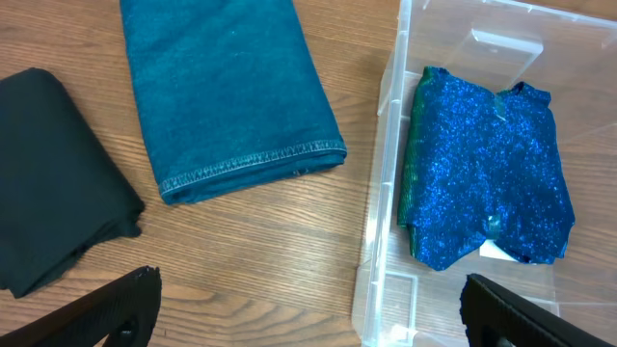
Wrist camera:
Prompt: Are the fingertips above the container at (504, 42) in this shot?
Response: No.

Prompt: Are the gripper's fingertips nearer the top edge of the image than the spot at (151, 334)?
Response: Yes.

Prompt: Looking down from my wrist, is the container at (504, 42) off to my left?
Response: no

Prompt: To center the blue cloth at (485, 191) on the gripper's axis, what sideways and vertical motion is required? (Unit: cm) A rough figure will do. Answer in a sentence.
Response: The in-plane displacement from the gripper axis to the blue cloth at (485, 191) amounts to 21 centimeters right and 11 centimeters down.

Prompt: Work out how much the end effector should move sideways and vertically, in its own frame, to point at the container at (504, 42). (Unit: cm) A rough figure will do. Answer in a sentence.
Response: The in-plane displacement from the gripper axis to the container at (504, 42) amounts to 23 centimeters right and 5 centimeters up.

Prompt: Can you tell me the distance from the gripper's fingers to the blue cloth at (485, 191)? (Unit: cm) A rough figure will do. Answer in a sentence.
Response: Measured at the fingertips, my distance to the blue cloth at (485, 191) is 34 centimeters.

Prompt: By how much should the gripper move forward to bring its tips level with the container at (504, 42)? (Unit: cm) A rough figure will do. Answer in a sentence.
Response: Only counting the approach direction, the container at (504, 42) is forward of the fingertip plane by 33 centimeters.

